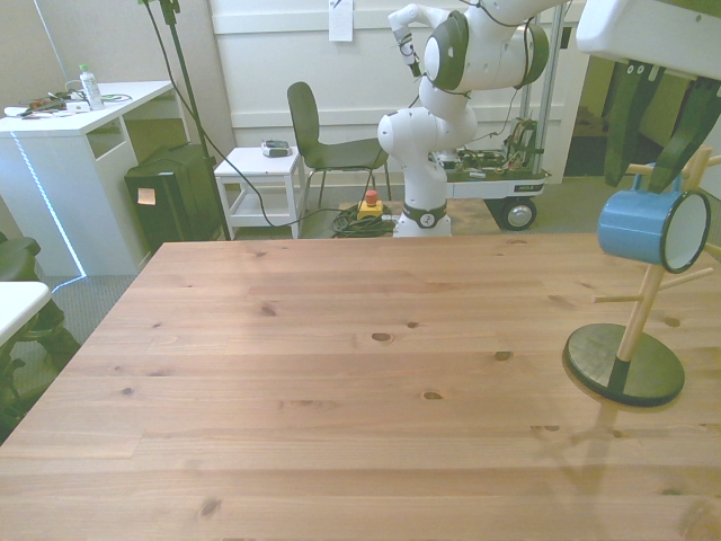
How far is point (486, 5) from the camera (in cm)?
67.8
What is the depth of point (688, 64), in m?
0.361
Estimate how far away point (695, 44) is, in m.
0.353
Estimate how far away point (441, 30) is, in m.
0.727
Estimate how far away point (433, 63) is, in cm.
74.8
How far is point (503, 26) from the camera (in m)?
0.696
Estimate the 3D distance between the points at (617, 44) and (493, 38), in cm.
42.0
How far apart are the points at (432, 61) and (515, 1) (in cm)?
16.0
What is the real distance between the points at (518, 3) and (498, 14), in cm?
5.2
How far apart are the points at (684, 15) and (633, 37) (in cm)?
4.2
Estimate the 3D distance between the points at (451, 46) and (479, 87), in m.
0.094
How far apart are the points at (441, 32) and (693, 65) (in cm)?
45.0
